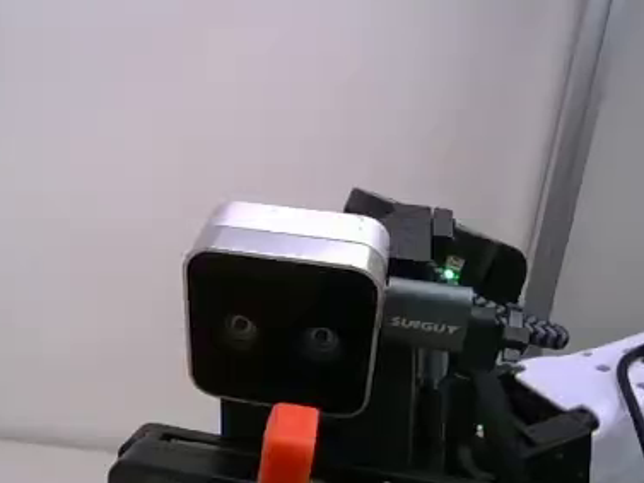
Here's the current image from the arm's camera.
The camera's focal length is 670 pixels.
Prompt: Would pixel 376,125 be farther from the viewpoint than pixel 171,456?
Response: Yes

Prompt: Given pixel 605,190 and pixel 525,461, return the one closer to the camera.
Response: Pixel 525,461

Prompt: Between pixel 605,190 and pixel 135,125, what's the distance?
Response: Approximately 604 mm

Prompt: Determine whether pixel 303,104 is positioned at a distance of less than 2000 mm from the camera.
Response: Yes

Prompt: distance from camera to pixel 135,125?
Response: Approximately 855 mm

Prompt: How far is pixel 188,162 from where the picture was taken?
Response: Approximately 871 mm

